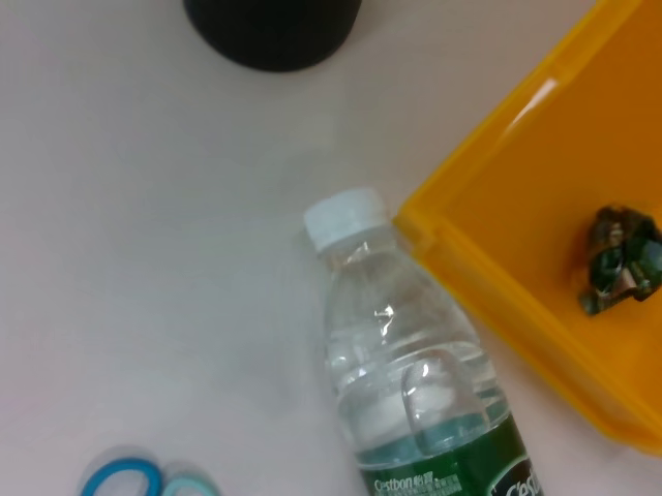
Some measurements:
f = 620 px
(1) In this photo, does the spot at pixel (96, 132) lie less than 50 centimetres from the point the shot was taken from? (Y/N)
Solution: Y.
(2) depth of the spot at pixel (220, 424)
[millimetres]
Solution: That's 247 millimetres.
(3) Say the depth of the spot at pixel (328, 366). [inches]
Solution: The camera is 10.0 inches from the spot at pixel (328, 366).
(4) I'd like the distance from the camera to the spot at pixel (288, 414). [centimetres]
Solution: Estimated at 25.3 centimetres.
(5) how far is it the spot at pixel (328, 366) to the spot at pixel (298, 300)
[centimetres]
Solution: ~3.0 centimetres
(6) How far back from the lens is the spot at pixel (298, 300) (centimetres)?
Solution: Roughly 26.2 centimetres.
